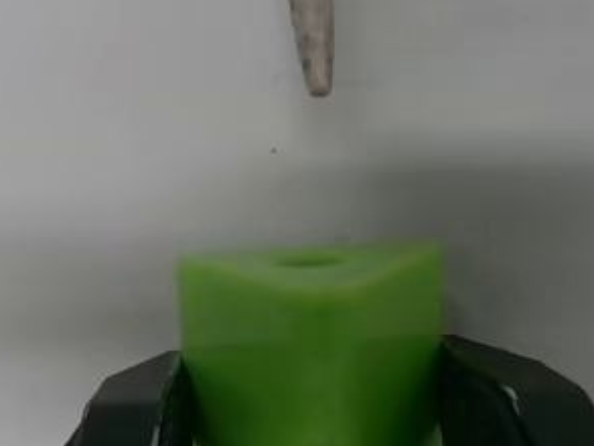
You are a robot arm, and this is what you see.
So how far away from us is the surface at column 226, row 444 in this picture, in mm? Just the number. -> 88
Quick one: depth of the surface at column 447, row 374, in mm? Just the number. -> 90
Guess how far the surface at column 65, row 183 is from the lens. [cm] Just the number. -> 10.6
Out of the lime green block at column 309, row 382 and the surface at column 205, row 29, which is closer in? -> lime green block at column 309, row 382
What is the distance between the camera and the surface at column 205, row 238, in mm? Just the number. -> 105
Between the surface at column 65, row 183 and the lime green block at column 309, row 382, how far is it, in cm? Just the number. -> 4.9
